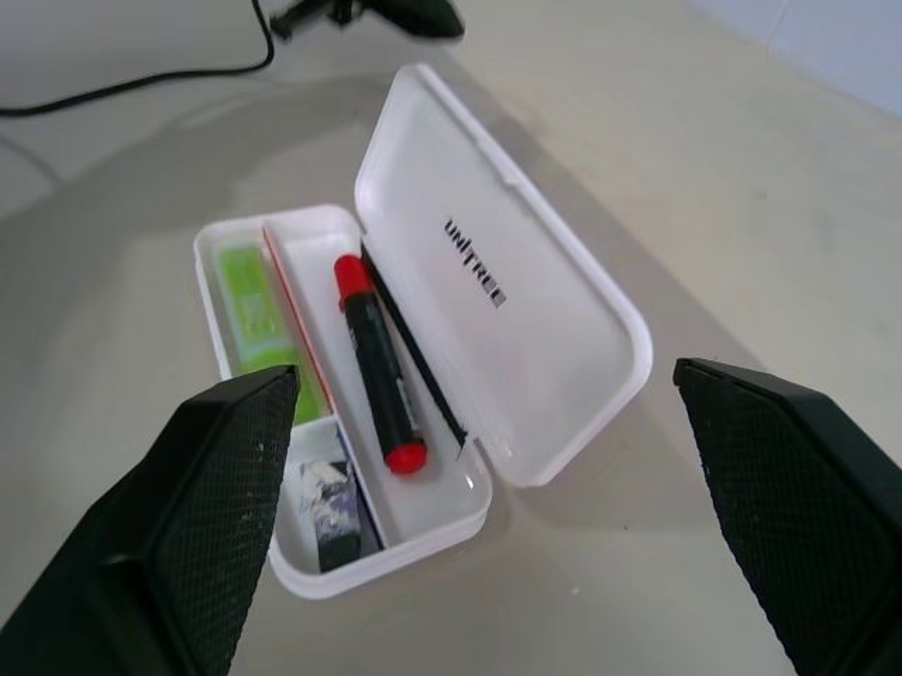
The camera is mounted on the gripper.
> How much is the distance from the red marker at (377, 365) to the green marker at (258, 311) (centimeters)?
6 centimeters
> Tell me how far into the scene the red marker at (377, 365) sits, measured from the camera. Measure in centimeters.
25 centimeters
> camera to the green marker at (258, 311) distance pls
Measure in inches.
10 inches
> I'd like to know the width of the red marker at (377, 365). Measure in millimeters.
17 millimeters
